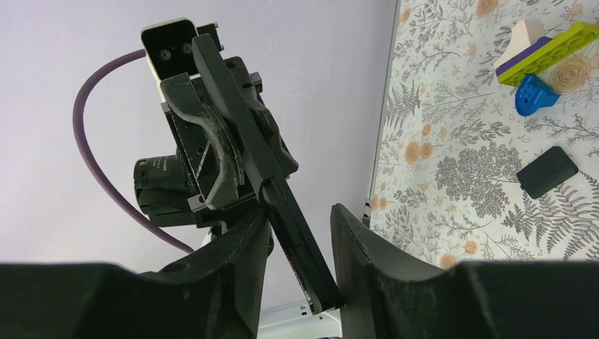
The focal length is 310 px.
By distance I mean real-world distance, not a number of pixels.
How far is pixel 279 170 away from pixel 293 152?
633 mm

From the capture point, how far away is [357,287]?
83mm

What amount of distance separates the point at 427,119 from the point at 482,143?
0.441ft

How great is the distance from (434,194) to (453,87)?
0.18 m

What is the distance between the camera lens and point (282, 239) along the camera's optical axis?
12.2cm

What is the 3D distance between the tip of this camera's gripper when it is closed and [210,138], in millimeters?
57

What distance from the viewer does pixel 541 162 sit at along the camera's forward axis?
0.35 meters

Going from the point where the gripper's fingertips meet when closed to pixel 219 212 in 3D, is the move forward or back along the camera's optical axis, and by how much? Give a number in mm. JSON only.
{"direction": "forward", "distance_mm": 165}

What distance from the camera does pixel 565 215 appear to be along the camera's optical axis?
1.081ft

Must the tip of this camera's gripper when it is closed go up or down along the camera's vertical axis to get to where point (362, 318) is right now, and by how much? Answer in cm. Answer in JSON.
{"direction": "down", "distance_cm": 1.9}

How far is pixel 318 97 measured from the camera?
2.464 feet

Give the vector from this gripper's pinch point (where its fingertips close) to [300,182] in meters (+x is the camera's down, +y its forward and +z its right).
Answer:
(0.006, 0.624, -0.004)

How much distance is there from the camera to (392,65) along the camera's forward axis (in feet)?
2.25

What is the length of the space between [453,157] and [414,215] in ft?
0.45

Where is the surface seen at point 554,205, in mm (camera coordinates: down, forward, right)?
(36, 342, 285)

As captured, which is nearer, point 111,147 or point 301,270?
point 301,270

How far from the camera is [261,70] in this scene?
2.307ft

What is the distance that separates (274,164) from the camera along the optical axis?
0.13 meters

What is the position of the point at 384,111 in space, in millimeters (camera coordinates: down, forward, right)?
(-142, 703, 189)

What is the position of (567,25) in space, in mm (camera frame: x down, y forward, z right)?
(-167, 343, 300)

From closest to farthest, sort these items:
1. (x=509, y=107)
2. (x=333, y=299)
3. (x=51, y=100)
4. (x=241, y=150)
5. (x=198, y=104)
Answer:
(x=333, y=299) → (x=241, y=150) → (x=198, y=104) → (x=509, y=107) → (x=51, y=100)

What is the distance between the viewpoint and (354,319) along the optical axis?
0.289ft

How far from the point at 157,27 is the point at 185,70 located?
1.41 inches

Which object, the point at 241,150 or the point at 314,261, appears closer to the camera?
the point at 314,261

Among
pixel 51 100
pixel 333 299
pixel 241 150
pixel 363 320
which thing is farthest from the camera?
pixel 51 100

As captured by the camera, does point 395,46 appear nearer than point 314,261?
No

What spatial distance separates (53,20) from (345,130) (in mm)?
648
